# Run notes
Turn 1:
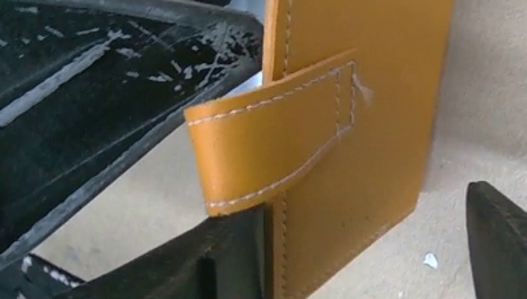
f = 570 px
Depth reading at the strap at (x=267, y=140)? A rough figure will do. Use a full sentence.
The image puts the strap at (x=267, y=140) at a depth of 11 centimetres.
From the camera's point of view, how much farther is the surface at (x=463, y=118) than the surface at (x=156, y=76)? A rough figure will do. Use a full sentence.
The extra depth of the surface at (x=463, y=118) over the surface at (x=156, y=76) is 4 centimetres.
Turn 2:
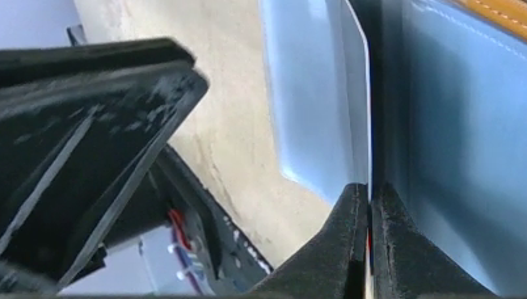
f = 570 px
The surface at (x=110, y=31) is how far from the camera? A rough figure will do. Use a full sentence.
In camera coordinates, the surface at (x=110, y=31) has a depth of 52 centimetres.
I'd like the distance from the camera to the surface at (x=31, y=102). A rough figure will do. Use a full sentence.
Seen from the camera, the surface at (x=31, y=102) lies at a depth of 17 centimetres.
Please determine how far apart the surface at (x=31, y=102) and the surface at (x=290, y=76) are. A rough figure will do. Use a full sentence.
The distance from the surface at (x=31, y=102) to the surface at (x=290, y=76) is 8 centimetres.
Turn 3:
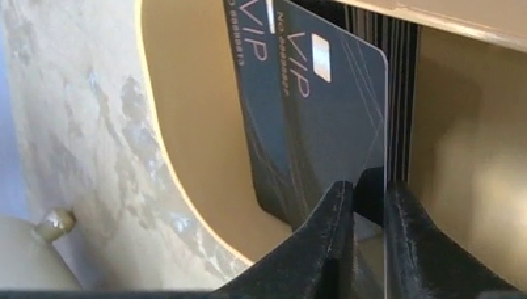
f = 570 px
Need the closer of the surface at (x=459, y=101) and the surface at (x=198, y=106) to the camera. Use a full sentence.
Of the two, the surface at (x=459, y=101) and the surface at (x=198, y=106), the one nearest the camera is the surface at (x=459, y=101).
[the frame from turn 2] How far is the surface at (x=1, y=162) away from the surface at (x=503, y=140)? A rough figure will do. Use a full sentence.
The Euclidean distance from the surface at (x=1, y=162) to the surface at (x=503, y=140) measures 14 centimetres.
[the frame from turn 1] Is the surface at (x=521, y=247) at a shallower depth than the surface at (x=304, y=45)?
Yes
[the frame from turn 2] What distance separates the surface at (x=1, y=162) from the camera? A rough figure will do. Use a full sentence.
The distance from the camera to the surface at (x=1, y=162) is 18 centimetres.
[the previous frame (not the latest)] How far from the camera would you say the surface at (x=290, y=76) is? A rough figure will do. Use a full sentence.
The camera is separated from the surface at (x=290, y=76) by 19 centimetres.
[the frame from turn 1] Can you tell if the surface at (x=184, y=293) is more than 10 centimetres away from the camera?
No
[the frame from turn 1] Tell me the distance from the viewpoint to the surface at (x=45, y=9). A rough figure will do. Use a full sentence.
The distance from the camera to the surface at (x=45, y=9) is 12 centimetres.
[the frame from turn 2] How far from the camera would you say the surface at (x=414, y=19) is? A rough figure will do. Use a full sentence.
Relative to the camera, the surface at (x=414, y=19) sits at a depth of 13 centimetres.
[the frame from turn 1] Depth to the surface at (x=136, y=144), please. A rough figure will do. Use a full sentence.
The surface at (x=136, y=144) has a depth from the camera of 13 centimetres.
